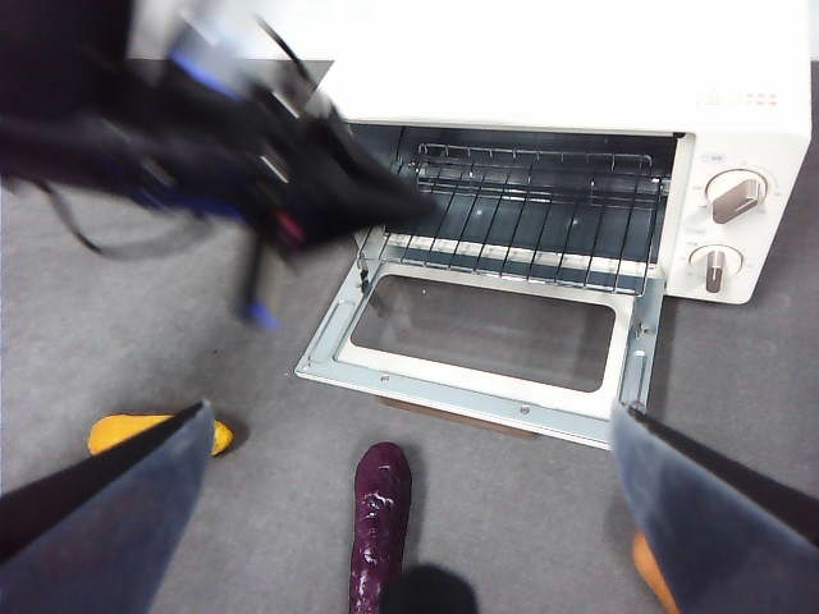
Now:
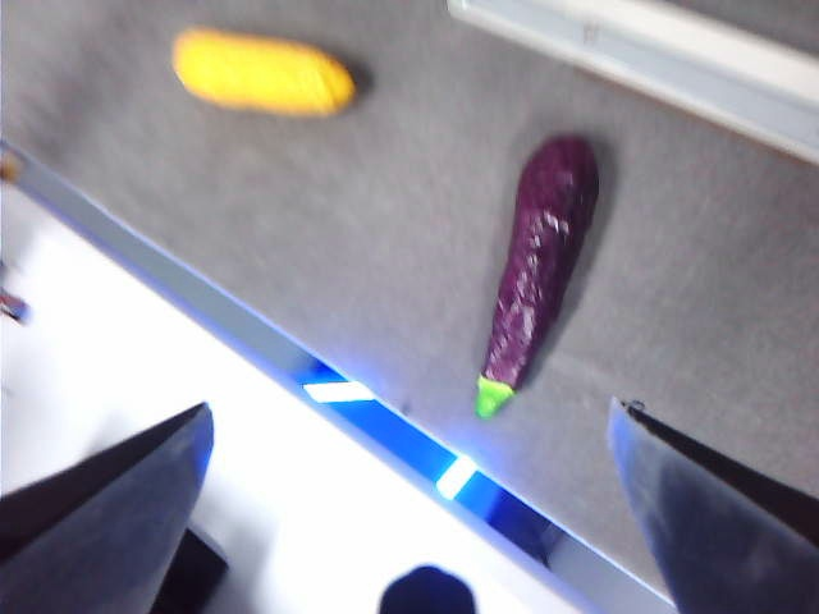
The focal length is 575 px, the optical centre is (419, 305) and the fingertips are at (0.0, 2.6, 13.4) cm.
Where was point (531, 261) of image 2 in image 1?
[371, 533]
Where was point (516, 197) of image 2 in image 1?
[354, 490]
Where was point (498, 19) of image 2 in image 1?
[329, 375]
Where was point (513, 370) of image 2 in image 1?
out of view
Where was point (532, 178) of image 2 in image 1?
[363, 472]
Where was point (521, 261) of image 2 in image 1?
[364, 535]
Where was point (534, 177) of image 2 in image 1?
[363, 471]
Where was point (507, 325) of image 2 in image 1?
[360, 590]
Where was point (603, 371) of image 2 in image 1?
out of view
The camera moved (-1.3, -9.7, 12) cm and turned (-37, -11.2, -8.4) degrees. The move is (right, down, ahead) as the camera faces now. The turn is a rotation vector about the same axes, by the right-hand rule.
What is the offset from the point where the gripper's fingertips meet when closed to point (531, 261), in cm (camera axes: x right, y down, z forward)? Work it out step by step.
Same point in image 1: (371, 533)
Lens distortion: small
Without the rotation = (371, 533) rotated by (37, 11.2, 8.4) degrees = (483, 146)
Disparity in y = 146 - 261 = -115 px
Pixels from centre = 146 - 305 = -159 px
Depth = (focal length × move down - pixels from centre × move ahead) / disparity = (575 × (-9.7) - (-159) × 12) / (-115) = (-5577.5 - (-1908)) / (-115) = -3669.5 / (-115) = 31.9 cm
Right of the camera = (x - centre x) × depth / focal length = (531 - 419) × 31.9 / 575 = 6.2 cm
Down from the camera = (y - centre y) × depth / focal length = (261 - 305) × 31.9 / 575 = -2.4 cm
Offset = (right, down, depth) - fingertips = (6.2, -2.4, 31.9) - (0.0, 2.6, 13.4) = (6.2, -5.0, 18.5) cm
Would the fingertips close on that exact spot? no
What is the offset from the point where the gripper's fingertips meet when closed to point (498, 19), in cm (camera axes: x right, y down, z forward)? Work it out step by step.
Same point in image 1: (329, 375)
Lens distortion: too large to triangulate
Estimated depth ≈ 32.0 cm
Right of the camera ≈ 4.3 cm
Down from the camera ≈ -15.8 cm
Offset = (right, down, depth) - fingertips = (4.3, -15.8, 32.0) - (0.0, 2.6, 13.4) = (4.3, -18.4, 18.6) cm
Would the fingertips close on that exact spot? no
